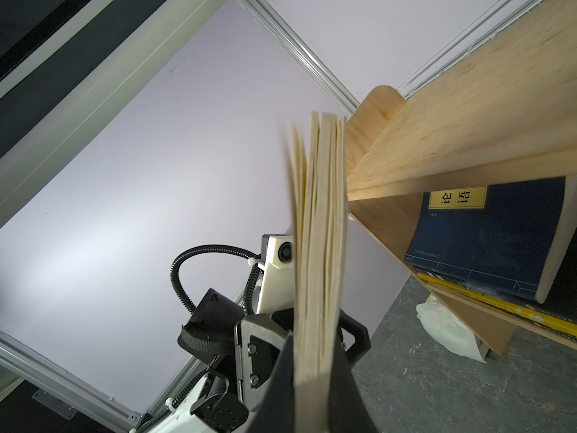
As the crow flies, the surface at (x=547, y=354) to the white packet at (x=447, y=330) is 14.9cm.
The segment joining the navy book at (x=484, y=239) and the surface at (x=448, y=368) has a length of 36.4cm.
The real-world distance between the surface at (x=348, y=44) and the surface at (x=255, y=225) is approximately 51.3cm.
